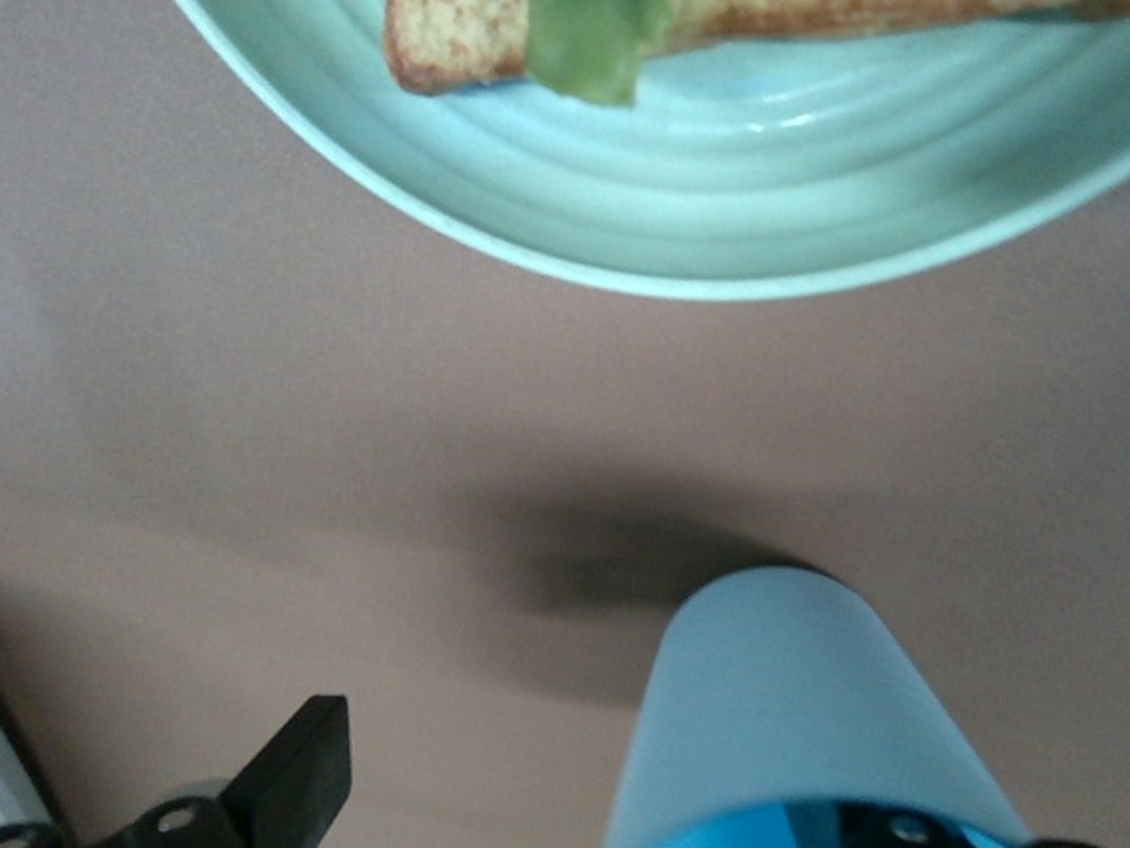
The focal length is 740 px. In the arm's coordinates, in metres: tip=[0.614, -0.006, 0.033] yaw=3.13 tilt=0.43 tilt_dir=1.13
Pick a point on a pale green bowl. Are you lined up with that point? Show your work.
Pale green bowl: at (778, 169)
Spot straight below the gripper: (601, 625)
Gap right in the picture ≈ 0.037 m
Gap up in the picture ≈ 0.116 m
Picture right, in the arm's axes = (cos(yaw), sin(yaw)) = (cos(3.13), sin(3.13)) = (-1.000, 0.012)
Picture up, in the arm's axes = (-sin(yaw), cos(yaw)) = (-0.012, -1.000)
Move = gap right × picture right + gap up × picture up = 0.037 × (-1.000, 0.012) + 0.116 × (-0.012, -1.000) = (-0.038, -0.116) m
Target = tip + move = (0.614, -0.006) + (-0.038, -0.116) = (0.576, -0.122) m
Distance to move = √((-0.038)² + (-0.116)²) = 0.122 m
Lined up (within 0.02 m)? 0.122 ≥ 0.02, so no
